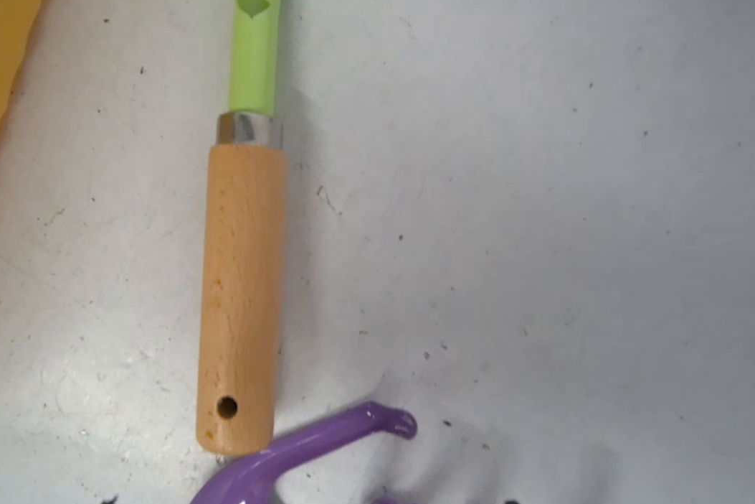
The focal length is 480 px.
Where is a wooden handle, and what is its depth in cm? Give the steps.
Pixel: (247, 170)
Edge pixels: (203, 298), (280, 302)
Size in the image = √((280 − 203)² + (302 − 298)²) = 77 px
Physical size ≈ 2.1 cm
Depth = focal length × physical size ÷ size in the image = 480 × 2.1 ÷ 77 = 13.1 cm
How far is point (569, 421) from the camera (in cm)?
14.5
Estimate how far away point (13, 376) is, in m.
0.16
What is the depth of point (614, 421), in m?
0.14
